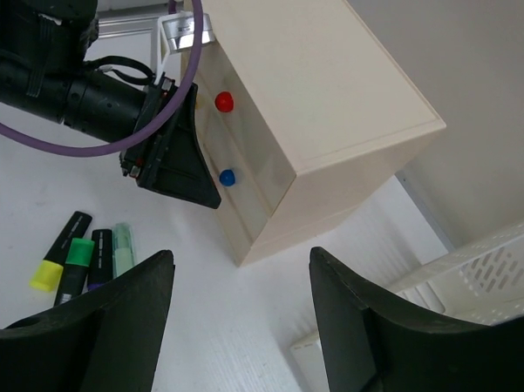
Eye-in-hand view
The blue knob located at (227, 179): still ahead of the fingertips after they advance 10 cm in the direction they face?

yes

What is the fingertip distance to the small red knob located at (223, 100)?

20.9 cm

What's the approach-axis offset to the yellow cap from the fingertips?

11.3 cm

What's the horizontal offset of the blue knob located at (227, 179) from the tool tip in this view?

left: 2.2 cm

